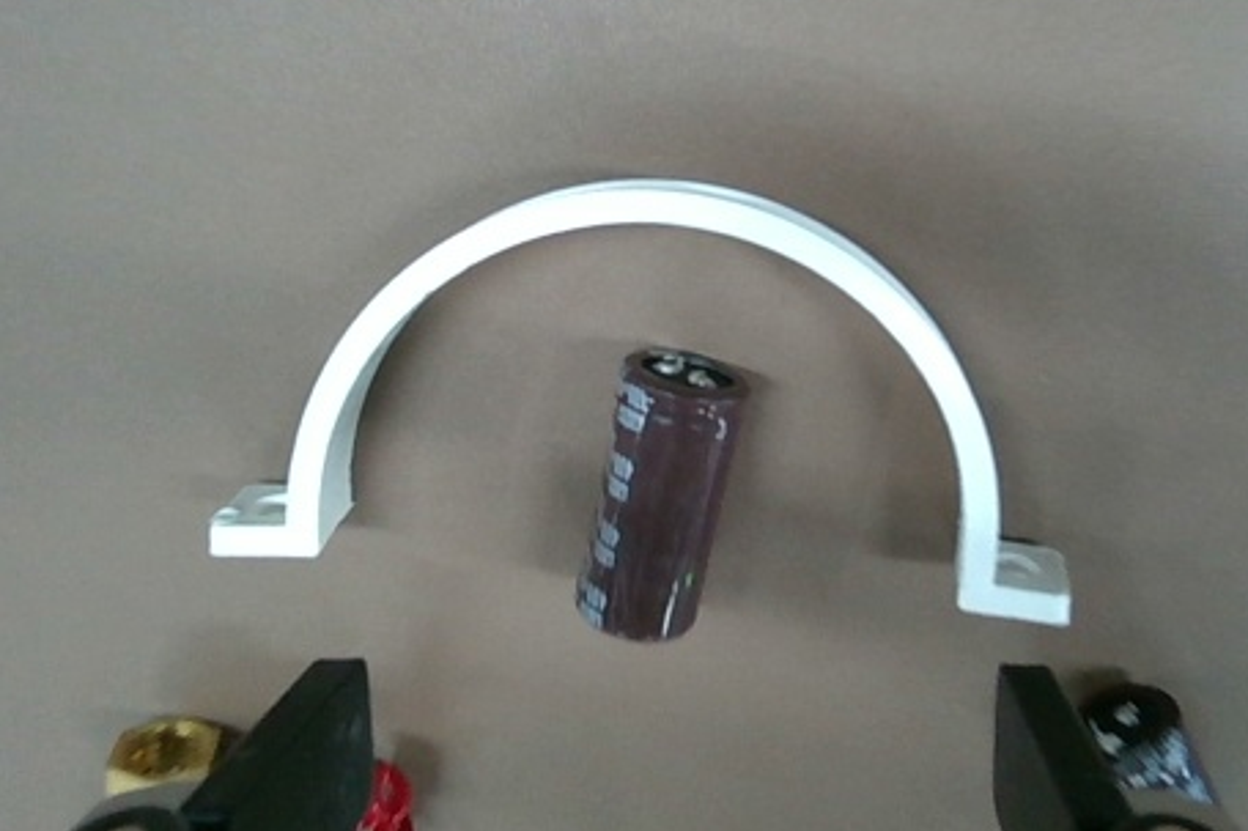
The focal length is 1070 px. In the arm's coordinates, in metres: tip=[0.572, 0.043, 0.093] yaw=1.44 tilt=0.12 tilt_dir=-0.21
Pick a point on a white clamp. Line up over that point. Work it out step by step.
White clamp: pixel (673, 204)
Going straight down, the gripper lands at: (705, 530)
Error right in the image: about -0.004 m
Error up in the image: about 0.072 m
Image right, in the arm's axes = (cos(yaw), sin(yaw)) = (cos(1.44), sin(1.44)) = (0.130, 0.991)
Image up, in the arm's axes = (-sin(yaw), cos(yaw)) = (-0.991, 0.130)
Move = error right * image right + error up * image up = -0.004 * (0.130, 0.991) + 0.072 * (-0.991, 0.130) = (-0.072, 0.005) m
Target = tip + move = (0.572, 0.043) + (-0.072, 0.005) = (0.500, 0.048) m
Distance to move = sqrt((-0.072)^2 + 0.005^2) = 0.072 m
Lined up before moving (within 0.02 m)? 0.072 >= 0.02, so no
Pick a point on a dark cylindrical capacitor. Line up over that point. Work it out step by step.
Dark cylindrical capacitor: pixel (662, 489)
Going straight down, the gripper lands at: (705, 530)
Error right in the image: about -0.008 m
Error up in the image: about 0.010 m
Image right, in the arm's axes = (cos(yaw), sin(yaw)) = (cos(1.44), sin(1.44)) = (0.130, 0.991)
Image up, in the arm's axes = (-sin(yaw), cos(yaw)) = (-0.991, 0.130)
Move = error right * image right + error up * image up = -0.008 * (0.130, 0.991) + 0.010 * (-0.991, 0.130) = (-0.011, -0.007) m
Target = tip + move = (0.572, 0.043) + (-0.011, -0.007) = (0.561, 0.036) m
Distance to move = sqrt((-0.011)^2 + (-0.007)^2) = 0.013 m
Lined up before moving (within 0.02 m)? 0.013 < 0.02, so yes
